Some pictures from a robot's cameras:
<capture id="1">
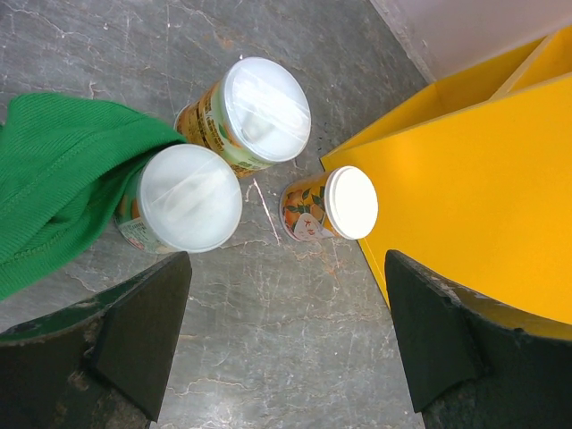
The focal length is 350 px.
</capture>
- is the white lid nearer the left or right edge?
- left
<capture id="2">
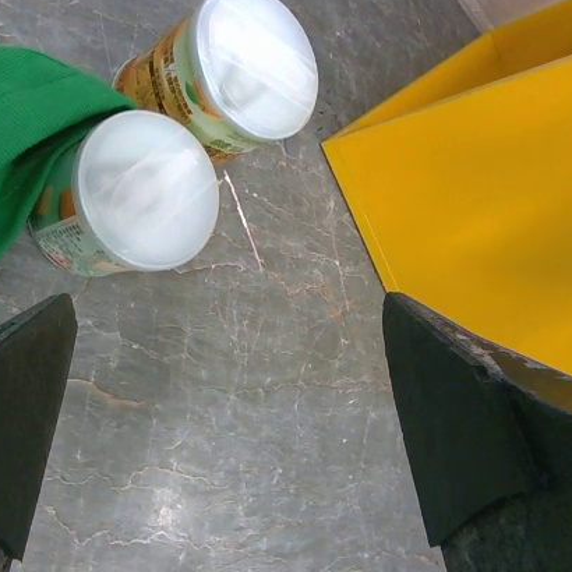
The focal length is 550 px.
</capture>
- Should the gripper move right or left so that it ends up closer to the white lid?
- left
